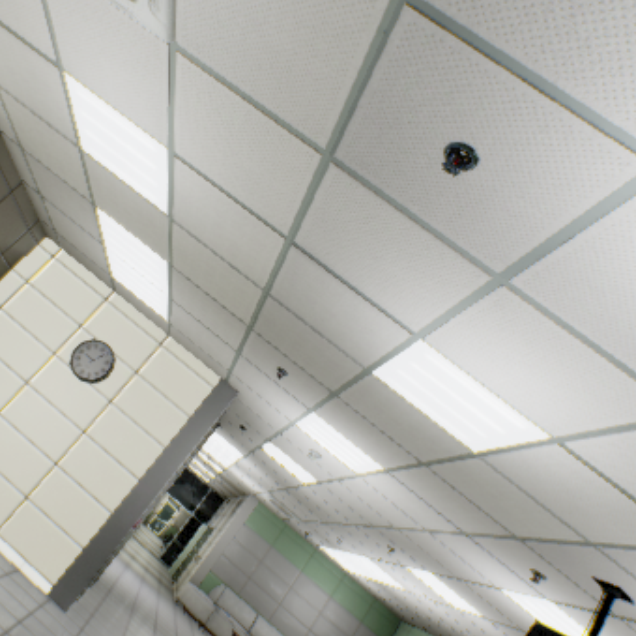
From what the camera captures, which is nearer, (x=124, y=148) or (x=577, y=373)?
(x=577, y=373)

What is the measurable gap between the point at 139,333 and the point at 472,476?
4763 mm

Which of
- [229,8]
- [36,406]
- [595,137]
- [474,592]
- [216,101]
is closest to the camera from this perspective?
[595,137]

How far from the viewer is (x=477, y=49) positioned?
2.04 m

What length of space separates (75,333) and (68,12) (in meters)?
5.32

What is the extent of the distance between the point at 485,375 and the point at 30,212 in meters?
6.12

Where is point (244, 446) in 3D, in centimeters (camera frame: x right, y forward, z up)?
(-145, 1130, -237)

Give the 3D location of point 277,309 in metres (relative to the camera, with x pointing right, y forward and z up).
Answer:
(-0.36, 4.92, 0.08)

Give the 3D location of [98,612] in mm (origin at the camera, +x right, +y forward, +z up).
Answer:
(-3023, 8079, -3982)

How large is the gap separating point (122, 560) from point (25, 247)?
32.2 ft

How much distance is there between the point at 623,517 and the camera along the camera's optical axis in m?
4.15

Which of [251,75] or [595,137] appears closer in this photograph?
[595,137]

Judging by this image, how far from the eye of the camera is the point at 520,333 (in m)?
3.20

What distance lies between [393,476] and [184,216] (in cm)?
373

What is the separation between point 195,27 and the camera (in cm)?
272

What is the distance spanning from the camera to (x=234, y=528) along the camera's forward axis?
16.4 meters

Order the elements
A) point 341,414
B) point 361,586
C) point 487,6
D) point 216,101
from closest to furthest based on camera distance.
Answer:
point 487,6 < point 216,101 < point 341,414 < point 361,586

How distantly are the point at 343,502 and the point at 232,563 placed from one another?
815cm

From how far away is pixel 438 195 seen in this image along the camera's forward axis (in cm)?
271

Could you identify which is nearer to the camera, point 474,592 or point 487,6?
point 487,6

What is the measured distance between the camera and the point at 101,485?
24.1ft

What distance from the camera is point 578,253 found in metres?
2.53

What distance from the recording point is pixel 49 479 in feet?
23.7
